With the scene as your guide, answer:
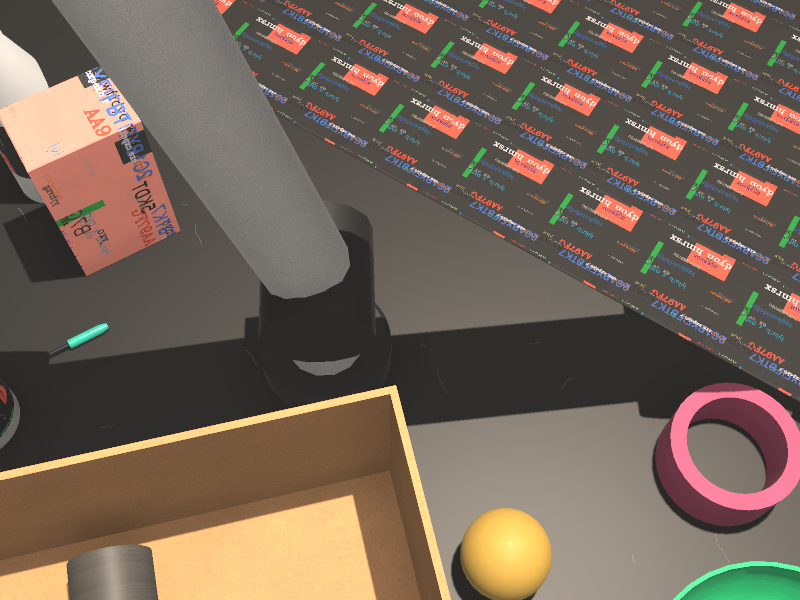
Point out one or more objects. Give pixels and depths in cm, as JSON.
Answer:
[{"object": "box", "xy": [92, 168], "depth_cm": 76.4}]

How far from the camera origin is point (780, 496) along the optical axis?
746 mm

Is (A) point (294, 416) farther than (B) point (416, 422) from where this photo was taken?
No

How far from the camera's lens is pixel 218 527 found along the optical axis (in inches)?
30.54

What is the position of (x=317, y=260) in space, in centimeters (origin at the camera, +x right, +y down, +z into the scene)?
(-5.3, -2.5, 64.8)

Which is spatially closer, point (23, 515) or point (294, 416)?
point (294, 416)

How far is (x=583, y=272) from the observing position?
173.5 centimetres

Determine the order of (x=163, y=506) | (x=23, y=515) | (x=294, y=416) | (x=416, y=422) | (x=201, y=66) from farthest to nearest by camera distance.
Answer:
(x=416, y=422)
(x=163, y=506)
(x=23, y=515)
(x=294, y=416)
(x=201, y=66)

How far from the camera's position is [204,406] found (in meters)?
0.823

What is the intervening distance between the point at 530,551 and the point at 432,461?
12.4cm

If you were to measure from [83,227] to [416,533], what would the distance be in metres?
0.371

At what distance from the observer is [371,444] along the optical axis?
2.392 ft

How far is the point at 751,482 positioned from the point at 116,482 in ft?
1.587

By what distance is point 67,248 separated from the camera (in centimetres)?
88.6

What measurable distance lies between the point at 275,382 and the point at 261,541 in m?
0.122

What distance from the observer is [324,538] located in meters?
0.773

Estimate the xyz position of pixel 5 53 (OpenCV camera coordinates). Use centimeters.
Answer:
(-29.7, -18.6, 76.2)

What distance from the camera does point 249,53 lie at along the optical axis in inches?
76.34
